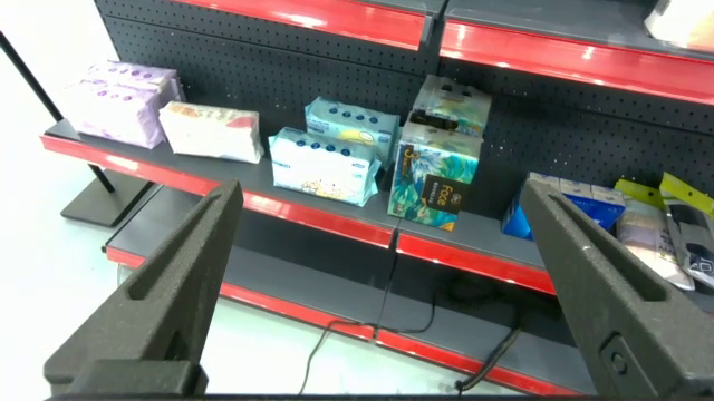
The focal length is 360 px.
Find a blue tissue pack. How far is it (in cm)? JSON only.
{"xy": [326, 167], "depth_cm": 70.0}
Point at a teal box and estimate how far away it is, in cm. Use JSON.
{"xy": [437, 152], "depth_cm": 58.8}
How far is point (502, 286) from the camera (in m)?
1.059
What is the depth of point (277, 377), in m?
0.997
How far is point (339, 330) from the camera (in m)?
0.988
